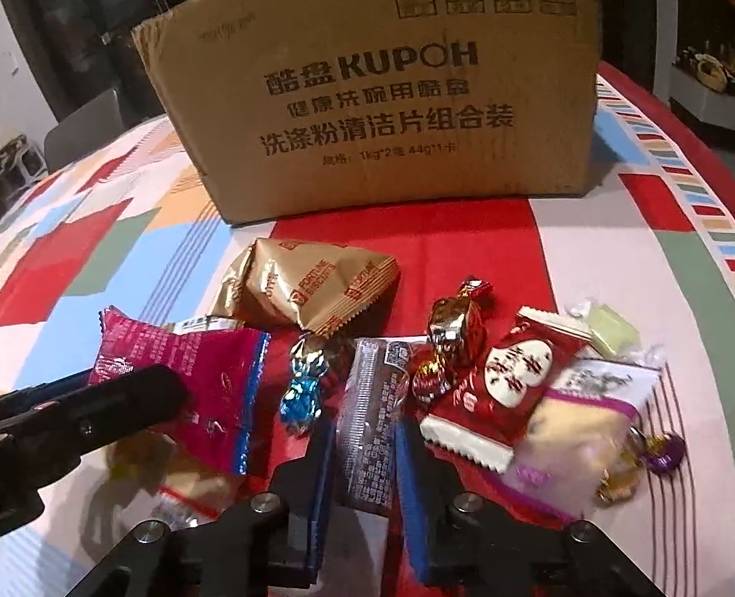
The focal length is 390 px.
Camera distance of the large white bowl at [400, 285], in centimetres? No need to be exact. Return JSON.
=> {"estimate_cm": null}
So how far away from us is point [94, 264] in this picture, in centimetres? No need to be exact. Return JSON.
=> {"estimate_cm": 29}
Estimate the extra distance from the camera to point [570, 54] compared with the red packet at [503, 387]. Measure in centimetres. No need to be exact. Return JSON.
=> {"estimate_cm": 2}
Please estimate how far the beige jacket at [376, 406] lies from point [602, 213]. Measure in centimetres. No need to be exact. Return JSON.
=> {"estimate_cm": null}
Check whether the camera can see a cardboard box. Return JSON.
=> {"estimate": true}
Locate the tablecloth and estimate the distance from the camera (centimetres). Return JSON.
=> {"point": [578, 242], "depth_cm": 18}
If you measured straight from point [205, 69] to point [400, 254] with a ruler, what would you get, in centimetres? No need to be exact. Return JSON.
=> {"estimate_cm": 14}
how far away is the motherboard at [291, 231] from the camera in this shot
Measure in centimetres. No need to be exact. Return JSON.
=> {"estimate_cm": null}
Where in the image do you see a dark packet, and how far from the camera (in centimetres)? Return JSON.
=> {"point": [369, 431], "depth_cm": 12}
